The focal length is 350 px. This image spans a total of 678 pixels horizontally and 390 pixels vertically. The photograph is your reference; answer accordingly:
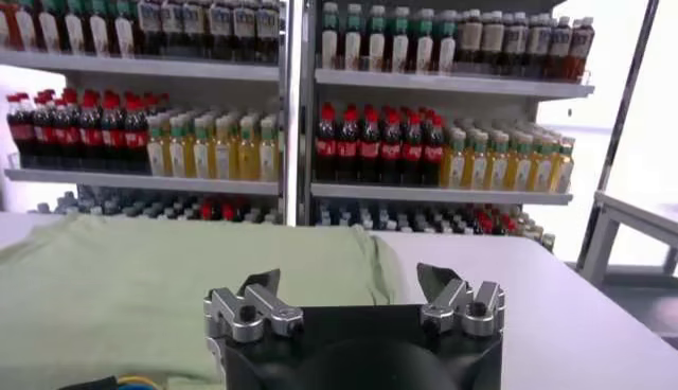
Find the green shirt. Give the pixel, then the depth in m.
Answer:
(139,287), 0.426 m

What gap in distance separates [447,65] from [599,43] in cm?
87.8

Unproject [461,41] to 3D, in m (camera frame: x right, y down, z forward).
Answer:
(0.369, -0.490, 1.089)

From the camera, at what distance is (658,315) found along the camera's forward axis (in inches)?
70.30

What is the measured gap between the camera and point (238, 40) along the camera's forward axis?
1085mm

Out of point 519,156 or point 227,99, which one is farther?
point 227,99

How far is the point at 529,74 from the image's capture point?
1.112m

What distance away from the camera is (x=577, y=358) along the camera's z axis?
356mm

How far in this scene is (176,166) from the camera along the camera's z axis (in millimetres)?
1139

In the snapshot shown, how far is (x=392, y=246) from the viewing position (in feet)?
1.898

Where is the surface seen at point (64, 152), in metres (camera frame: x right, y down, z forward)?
(-0.906, -0.153, 1.131)

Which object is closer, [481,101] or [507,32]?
[507,32]

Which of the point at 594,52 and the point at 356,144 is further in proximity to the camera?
the point at 594,52

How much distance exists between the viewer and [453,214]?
1357mm

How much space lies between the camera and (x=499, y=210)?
1332 millimetres

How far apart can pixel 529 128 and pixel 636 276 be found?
144.3 centimetres

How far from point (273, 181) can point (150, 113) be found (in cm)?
45.8

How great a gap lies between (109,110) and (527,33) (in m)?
1.322
